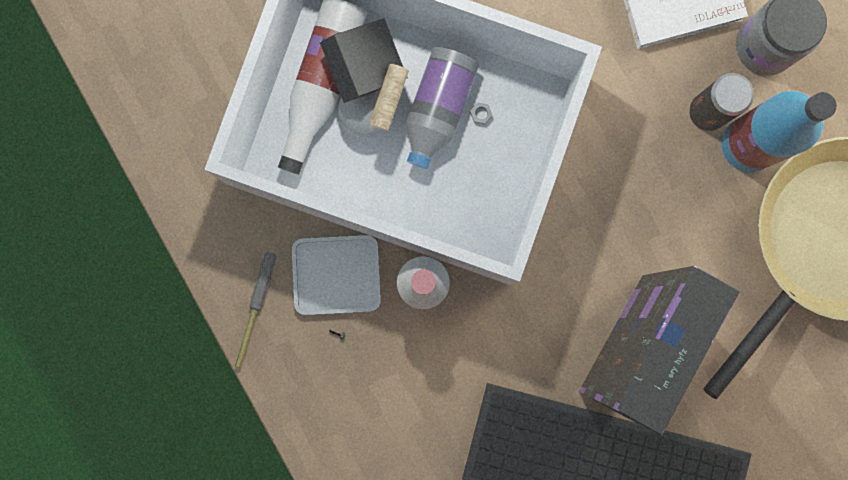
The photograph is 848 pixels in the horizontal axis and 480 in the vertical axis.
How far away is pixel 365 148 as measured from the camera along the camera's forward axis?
64.29 inches

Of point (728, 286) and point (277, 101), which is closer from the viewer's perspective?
point (728, 286)

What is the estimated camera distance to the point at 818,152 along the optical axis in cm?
160.7

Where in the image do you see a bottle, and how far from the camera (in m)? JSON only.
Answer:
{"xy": [423, 283], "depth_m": 1.469}

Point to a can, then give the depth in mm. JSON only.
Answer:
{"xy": [721, 102], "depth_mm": 1505}

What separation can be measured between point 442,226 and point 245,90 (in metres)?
0.329

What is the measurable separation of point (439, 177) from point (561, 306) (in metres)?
0.236

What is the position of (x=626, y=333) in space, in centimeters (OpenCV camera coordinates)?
(24.8, 11.5, 149.8)

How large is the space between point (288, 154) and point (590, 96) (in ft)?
1.350

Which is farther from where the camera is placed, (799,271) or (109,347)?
(109,347)

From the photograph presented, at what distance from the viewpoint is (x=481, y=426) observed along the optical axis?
5.247 ft

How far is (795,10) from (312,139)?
0.639 metres

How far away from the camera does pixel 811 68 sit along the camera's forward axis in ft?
5.390

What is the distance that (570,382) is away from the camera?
161.7 cm

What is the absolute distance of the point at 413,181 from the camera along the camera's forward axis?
1630 mm

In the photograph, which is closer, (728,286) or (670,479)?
(728,286)

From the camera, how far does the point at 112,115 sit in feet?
5.376

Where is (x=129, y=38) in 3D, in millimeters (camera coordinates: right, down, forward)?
(-397, -271, 1645)

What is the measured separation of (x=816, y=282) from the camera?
1.621 metres
